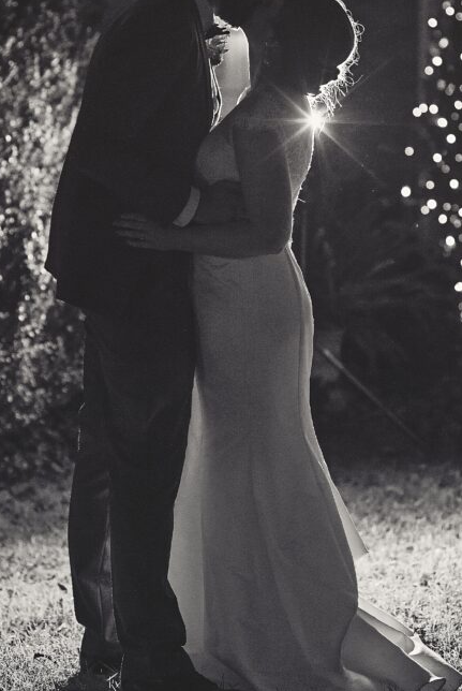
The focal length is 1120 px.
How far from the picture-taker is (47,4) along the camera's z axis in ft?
21.7

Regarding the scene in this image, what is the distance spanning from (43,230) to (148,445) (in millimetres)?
3639

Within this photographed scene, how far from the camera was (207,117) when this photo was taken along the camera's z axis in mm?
3352

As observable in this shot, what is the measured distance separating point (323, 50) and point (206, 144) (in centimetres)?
45

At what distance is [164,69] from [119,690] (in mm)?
1892

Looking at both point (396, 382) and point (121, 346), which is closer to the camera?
point (121, 346)

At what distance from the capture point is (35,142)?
659cm

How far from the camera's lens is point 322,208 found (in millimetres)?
8566

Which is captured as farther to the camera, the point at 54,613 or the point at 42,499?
the point at 42,499

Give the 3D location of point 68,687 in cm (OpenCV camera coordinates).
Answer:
(-52, 109, 371)

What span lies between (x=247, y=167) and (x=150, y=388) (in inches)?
27.7

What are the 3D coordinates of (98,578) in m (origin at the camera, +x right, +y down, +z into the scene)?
(-0.44, 0.78, 3.83)

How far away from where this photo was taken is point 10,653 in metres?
4.05

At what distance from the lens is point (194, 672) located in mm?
3414

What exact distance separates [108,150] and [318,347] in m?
4.95

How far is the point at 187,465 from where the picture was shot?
366 centimetres

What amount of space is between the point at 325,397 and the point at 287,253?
14.8 feet

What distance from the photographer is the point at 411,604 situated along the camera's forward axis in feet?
14.7

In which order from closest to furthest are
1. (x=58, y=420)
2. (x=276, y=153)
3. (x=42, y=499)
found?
(x=276, y=153) < (x=42, y=499) < (x=58, y=420)

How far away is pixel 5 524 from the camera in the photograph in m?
5.86

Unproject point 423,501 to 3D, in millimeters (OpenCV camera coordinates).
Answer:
(1049, 845, 6182)

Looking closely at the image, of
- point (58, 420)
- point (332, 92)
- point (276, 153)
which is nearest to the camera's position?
point (276, 153)
